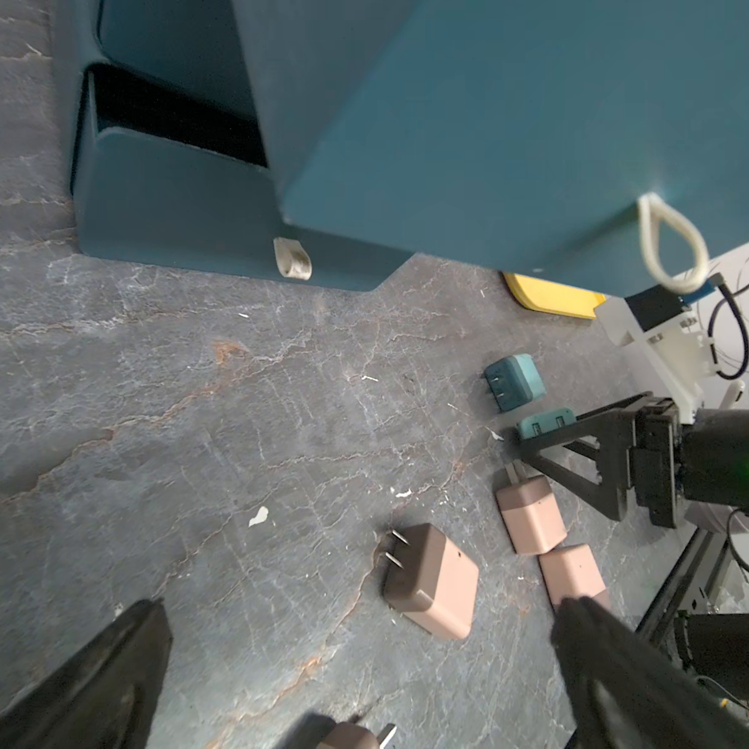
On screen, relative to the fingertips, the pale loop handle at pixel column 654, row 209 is higher.
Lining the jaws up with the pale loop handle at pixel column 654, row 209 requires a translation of 2.8 inches right and 3.0 inches up.
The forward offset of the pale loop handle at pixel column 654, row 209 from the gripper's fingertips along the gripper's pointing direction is 1.8 inches.
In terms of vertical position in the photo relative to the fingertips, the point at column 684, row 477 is further up.
